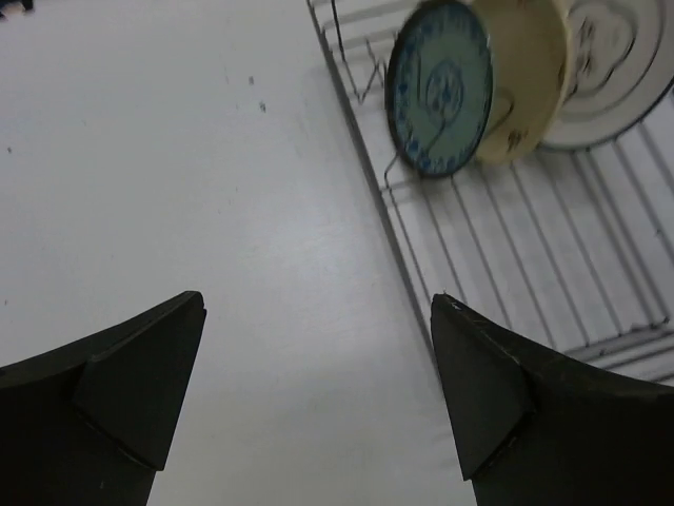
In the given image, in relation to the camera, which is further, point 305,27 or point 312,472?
point 305,27

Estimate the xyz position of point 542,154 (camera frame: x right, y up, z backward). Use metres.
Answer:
(0.219, 0.105, -0.421)

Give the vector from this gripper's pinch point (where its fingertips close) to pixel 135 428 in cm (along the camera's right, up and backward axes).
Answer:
(-4.2, -2.5, 5.0)

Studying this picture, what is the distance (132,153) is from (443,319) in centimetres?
41.8

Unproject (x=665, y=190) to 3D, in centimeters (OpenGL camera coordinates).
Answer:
(33.4, 6.6, -40.7)

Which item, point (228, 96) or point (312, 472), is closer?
point (312, 472)

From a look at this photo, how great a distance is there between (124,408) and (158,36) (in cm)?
50.2

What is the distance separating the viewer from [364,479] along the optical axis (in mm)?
360

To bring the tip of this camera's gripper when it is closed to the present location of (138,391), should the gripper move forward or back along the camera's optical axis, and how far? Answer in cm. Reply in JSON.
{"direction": "back", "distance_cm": 4.8}

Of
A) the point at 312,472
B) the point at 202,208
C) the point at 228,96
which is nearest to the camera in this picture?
the point at 312,472

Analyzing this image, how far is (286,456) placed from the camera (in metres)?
0.366

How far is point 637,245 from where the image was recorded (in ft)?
1.298

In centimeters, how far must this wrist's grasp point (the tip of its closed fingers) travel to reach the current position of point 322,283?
25.1

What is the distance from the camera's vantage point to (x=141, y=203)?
0.427m

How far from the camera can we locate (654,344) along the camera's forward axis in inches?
14.76

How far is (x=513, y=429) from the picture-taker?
82 mm

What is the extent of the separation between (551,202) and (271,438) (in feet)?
1.151

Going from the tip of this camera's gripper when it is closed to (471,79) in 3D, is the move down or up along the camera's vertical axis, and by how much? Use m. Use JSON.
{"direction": "up", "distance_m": 0.157}

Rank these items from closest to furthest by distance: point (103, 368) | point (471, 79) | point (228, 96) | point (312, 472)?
point (103, 368) → point (471, 79) → point (312, 472) → point (228, 96)

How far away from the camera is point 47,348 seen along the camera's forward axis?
1.307 feet

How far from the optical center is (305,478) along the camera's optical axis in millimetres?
362

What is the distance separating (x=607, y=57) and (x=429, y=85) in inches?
5.62

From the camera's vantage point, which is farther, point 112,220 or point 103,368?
point 112,220

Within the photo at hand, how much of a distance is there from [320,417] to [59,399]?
0.326 metres

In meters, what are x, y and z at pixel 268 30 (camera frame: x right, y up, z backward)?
(-0.070, 0.260, -0.470)

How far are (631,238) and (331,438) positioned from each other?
34.4 cm

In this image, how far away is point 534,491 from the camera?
3.03 inches
